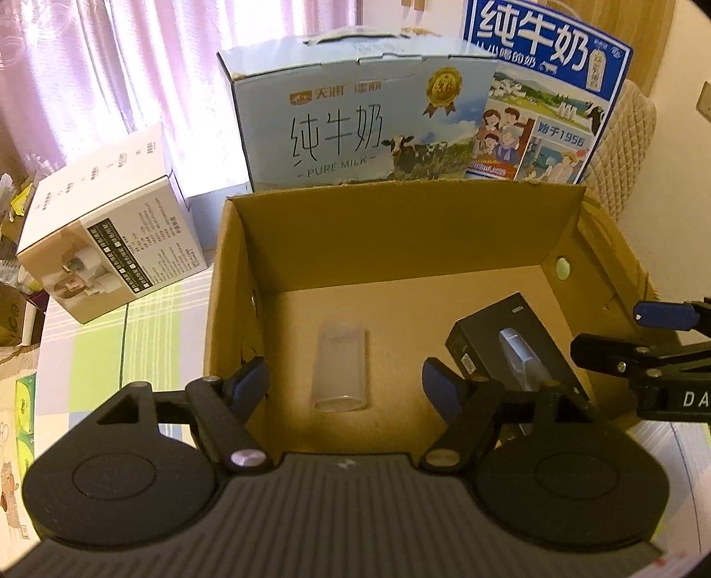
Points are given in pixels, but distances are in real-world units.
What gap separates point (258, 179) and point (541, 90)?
0.358 m

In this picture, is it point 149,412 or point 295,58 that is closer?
point 149,412

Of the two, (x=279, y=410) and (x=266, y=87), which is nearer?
(x=266, y=87)

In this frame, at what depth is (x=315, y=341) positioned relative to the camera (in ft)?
0.975

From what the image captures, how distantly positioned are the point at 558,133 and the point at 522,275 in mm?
211

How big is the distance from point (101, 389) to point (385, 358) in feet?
0.938

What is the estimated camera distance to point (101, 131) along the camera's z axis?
2.868ft

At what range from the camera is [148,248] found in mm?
279

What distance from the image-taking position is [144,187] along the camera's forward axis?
0.233 meters

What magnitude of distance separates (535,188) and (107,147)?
43.4 cm

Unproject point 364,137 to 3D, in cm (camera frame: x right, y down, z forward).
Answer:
(1.6, -13.6, 29.0)

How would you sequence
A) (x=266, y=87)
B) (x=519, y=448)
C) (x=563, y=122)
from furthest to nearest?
(x=563, y=122), (x=266, y=87), (x=519, y=448)

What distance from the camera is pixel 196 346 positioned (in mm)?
291

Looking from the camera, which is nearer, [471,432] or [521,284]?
[471,432]

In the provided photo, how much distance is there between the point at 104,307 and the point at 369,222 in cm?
29.8

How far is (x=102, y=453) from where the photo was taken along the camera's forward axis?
49mm

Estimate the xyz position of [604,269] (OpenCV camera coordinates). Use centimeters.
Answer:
(23.8, -1.2, 23.7)

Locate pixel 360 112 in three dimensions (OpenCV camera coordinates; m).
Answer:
(0.012, -0.150, 0.265)

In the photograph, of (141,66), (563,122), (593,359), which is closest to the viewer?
(593,359)

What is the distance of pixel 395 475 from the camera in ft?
0.181

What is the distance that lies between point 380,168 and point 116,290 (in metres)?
0.309

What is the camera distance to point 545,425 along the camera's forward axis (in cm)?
6.6

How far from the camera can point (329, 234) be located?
10.32 inches
